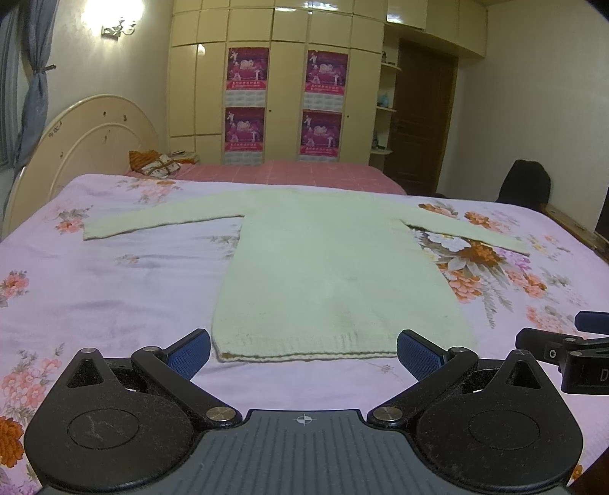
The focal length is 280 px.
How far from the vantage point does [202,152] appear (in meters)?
2.443

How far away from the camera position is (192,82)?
206.0 centimetres

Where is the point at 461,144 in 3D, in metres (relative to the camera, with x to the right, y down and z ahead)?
(1.847, -1.420, 2.771)

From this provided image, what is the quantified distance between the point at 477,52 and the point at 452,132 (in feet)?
3.666

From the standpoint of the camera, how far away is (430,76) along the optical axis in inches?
99.47

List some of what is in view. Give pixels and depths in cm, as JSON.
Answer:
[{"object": "bed", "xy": [114, 289], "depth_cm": 36.0}, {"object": "pale yellow-green knitted sweater", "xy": [339, 274], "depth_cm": 44.5}]

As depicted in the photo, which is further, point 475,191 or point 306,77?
point 475,191

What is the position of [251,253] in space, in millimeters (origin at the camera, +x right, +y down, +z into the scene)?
(-89, -20, 473)

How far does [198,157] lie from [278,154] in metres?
0.768

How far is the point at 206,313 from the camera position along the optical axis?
0.350 metres

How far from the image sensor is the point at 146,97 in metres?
1.690

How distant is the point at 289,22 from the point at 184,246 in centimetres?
250.5

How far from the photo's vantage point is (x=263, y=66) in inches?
81.43

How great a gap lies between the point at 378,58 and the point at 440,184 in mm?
1836

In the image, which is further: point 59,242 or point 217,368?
point 59,242

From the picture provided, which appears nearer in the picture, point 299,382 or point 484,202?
point 299,382

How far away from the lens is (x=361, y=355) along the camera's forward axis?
313mm

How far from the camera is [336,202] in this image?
27.31 inches
